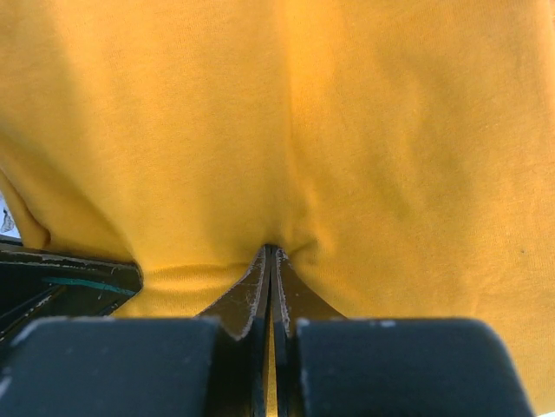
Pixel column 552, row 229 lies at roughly 13 cm from the camera.
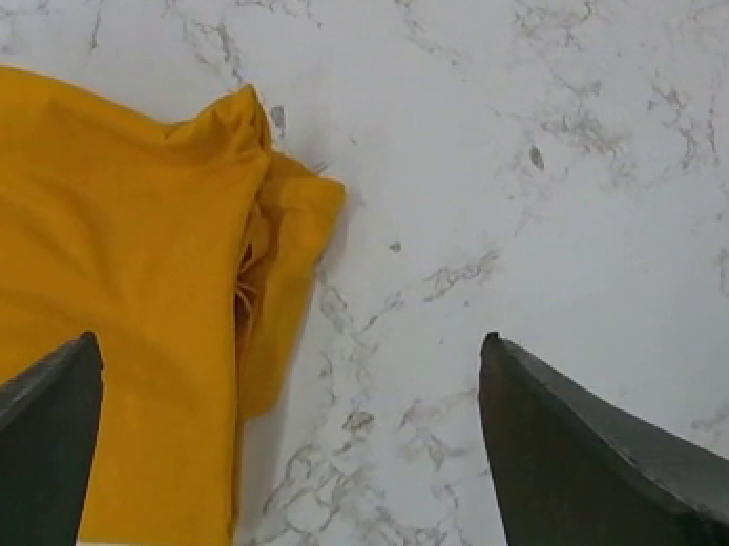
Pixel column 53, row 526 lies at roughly 12 cm from the camera.
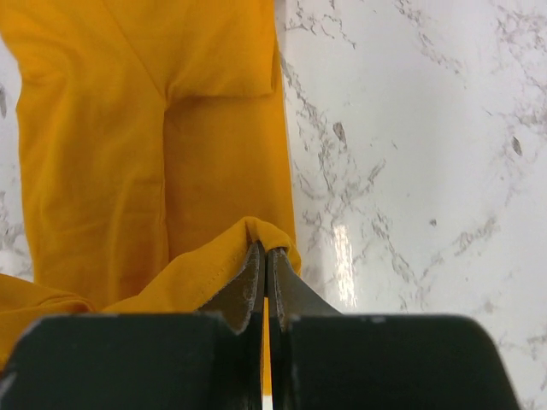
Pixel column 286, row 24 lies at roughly 24 cm from the camera.
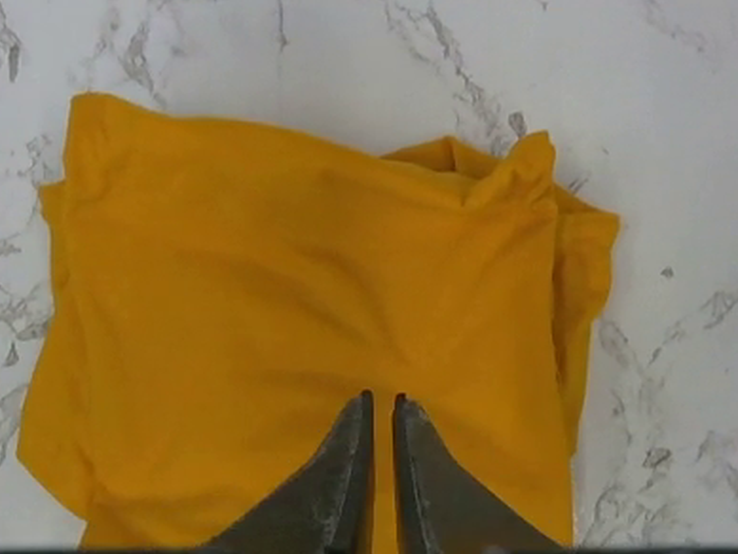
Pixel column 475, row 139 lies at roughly 35 cm from the camera.
